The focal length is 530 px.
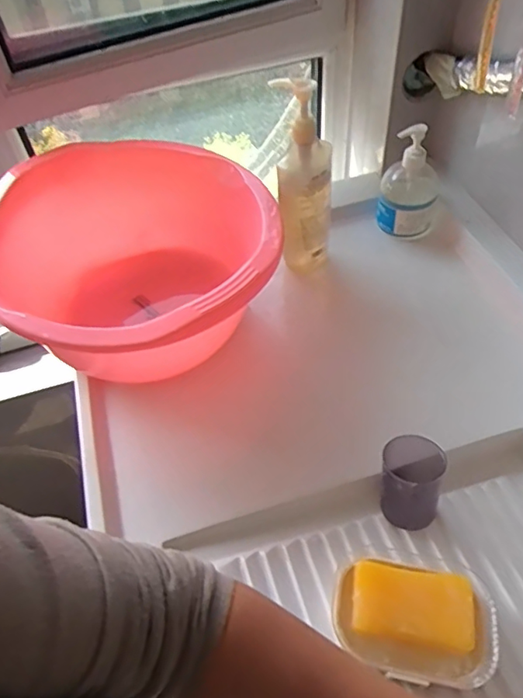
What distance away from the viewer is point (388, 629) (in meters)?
0.475

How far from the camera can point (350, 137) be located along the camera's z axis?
0.999 meters

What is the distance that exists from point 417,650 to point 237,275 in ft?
1.271

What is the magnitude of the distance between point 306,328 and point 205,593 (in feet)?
1.755

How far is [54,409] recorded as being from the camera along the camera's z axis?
1746 millimetres

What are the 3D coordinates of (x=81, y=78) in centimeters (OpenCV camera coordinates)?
(-26.1, -39.1, 75.3)

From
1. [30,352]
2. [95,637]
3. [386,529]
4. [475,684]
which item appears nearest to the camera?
[95,637]

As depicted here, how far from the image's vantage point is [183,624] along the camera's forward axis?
323 millimetres

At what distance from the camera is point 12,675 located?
23.2 cm

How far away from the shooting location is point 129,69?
2.543ft

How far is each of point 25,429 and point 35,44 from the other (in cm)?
131.9

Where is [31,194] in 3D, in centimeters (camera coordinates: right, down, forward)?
(-30.7, -20.7, 70.0)

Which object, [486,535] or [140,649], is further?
[486,535]

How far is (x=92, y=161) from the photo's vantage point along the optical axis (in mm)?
731

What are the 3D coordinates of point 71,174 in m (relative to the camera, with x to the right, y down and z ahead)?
(-0.263, -0.241, 0.723)

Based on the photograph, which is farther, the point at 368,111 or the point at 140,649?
the point at 368,111

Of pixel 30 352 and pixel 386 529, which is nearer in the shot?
pixel 386 529

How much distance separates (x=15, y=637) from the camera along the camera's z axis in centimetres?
23.5

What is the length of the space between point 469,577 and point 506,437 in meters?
0.189

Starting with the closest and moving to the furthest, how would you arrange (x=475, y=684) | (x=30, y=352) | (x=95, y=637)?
(x=95, y=637), (x=475, y=684), (x=30, y=352)

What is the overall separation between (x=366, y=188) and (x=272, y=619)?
76.3 cm

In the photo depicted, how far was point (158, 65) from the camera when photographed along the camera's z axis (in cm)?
79.6

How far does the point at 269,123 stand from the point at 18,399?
739mm
